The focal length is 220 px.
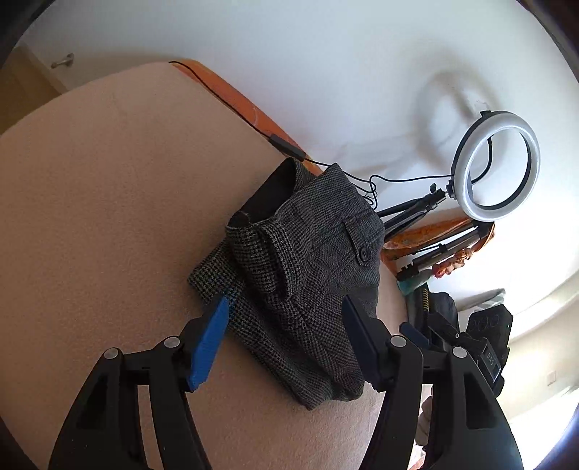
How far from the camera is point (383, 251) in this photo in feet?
1.793

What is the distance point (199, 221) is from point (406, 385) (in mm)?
181

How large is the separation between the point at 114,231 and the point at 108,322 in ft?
0.204

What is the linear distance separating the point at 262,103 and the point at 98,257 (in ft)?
1.270

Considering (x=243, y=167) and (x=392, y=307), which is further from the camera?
(x=392, y=307)

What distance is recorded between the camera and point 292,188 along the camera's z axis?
23.1 cm

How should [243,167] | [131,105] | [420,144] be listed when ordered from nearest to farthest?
[131,105] < [243,167] < [420,144]

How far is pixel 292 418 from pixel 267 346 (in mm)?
87

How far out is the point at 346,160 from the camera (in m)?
0.430

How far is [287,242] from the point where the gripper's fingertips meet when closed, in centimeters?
3.6

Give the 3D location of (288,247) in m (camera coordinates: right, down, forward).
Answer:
(0.002, 0.005, 0.144)

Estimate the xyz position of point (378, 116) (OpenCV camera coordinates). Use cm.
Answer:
(17.5, -23.3, 34.6)

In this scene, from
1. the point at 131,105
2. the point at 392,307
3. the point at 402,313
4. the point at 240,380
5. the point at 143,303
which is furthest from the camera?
the point at 402,313

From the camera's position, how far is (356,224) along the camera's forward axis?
265mm

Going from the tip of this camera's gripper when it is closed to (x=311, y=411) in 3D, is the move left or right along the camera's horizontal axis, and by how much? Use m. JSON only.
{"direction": "right", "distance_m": 0.026}

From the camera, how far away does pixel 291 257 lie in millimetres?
144

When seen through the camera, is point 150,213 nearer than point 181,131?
Yes

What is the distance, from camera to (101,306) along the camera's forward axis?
0.317ft

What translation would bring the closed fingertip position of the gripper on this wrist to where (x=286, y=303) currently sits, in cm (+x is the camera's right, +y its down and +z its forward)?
(0.1, 0.8, 1.7)

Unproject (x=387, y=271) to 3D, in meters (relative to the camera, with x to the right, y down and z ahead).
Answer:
(0.246, 0.076, 0.496)

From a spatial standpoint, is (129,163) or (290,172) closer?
(129,163)

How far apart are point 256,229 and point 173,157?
126mm

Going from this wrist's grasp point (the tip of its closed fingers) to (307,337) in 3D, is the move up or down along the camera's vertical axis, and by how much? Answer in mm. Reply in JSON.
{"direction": "down", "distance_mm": 37}

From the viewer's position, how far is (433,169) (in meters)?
0.393

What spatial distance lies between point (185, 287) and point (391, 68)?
17.36 inches

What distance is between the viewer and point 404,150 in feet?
1.255

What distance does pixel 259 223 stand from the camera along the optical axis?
0.459 ft
